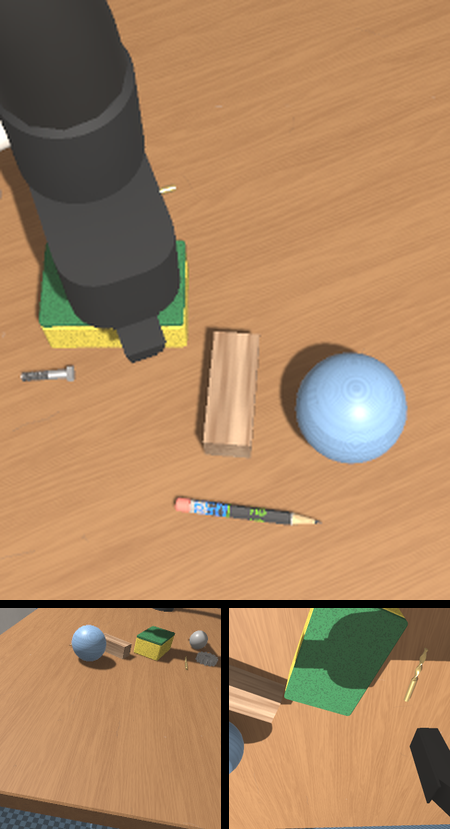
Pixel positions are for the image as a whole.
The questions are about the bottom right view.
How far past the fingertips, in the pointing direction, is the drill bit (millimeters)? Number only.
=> 101
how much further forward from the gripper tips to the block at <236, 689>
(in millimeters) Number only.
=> 76
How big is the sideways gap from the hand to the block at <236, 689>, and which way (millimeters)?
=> 67 left
